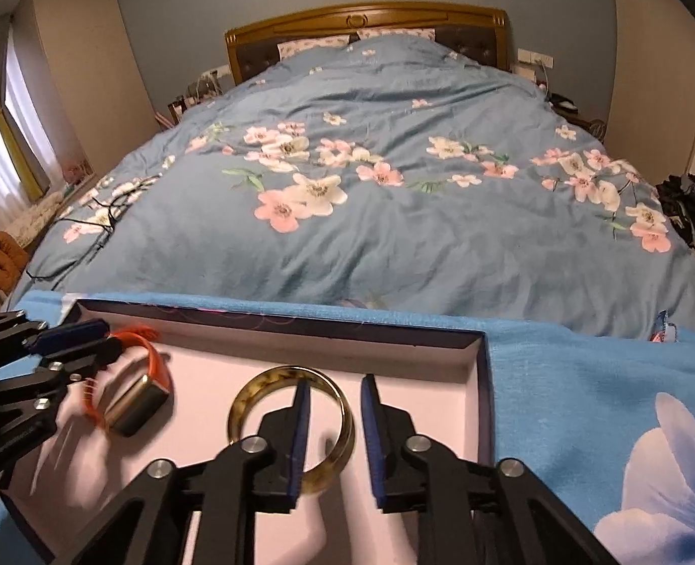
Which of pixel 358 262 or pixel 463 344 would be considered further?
pixel 358 262

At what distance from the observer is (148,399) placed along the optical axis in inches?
5.60

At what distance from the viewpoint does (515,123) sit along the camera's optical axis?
2.108ft

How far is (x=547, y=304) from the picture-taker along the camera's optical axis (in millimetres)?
272

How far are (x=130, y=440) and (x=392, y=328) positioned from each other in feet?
0.55

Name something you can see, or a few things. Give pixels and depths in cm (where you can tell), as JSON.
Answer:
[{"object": "bangle", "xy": [344, 440]}, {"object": "watch", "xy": [139, 406], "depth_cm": 13.7}, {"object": "headboard", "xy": [367, 20]}, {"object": "bed", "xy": [383, 189], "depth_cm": 45.6}]

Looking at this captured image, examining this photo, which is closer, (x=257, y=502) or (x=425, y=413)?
(x=257, y=502)

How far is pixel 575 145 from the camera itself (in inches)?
20.63

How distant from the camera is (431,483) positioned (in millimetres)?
59

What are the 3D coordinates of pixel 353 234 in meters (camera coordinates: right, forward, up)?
(0.008, 0.377, 0.059)

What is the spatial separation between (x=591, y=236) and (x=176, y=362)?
1.746 feet

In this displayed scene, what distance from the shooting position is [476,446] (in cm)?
10.9

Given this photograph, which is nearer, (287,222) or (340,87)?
(287,222)

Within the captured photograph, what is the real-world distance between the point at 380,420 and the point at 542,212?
1.492 ft

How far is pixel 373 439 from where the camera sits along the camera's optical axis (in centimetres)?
8.1

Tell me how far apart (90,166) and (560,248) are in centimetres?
264.3

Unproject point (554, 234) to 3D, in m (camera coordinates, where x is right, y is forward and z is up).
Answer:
(0.297, 0.368, 0.076)

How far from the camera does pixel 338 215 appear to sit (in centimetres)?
41.8
